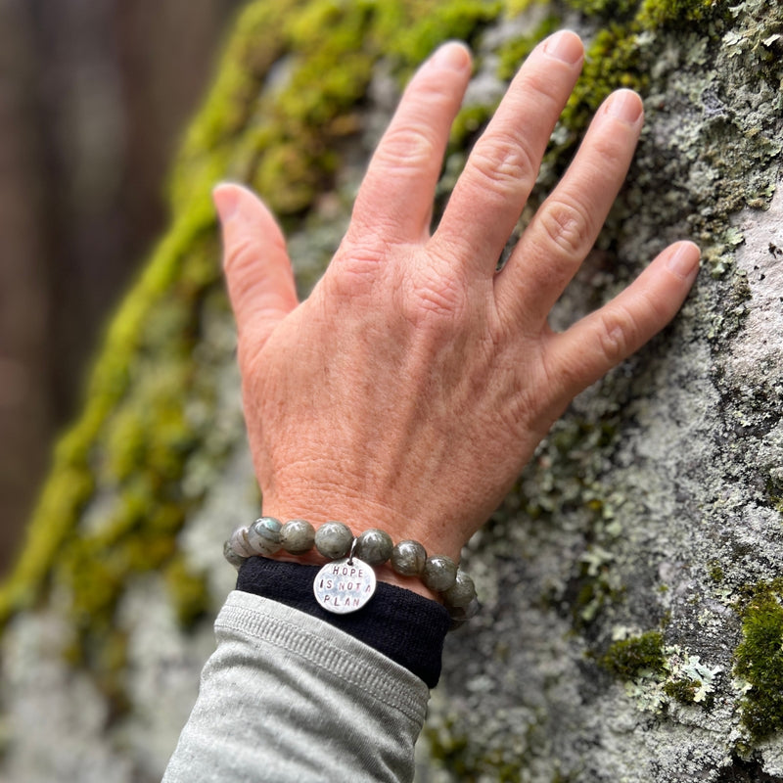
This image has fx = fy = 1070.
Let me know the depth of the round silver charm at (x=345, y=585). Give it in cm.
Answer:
Approx. 30.9cm
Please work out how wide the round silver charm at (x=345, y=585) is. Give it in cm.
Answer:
Approx. 1.9cm
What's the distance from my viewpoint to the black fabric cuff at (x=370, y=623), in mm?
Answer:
Approx. 305mm
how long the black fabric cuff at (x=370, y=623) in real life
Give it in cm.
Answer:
Approx. 6.2cm
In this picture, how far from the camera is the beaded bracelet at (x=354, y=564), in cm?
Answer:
Approx. 31.4cm
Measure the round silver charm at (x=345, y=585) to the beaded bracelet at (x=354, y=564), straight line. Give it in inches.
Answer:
Approx. 0.3in
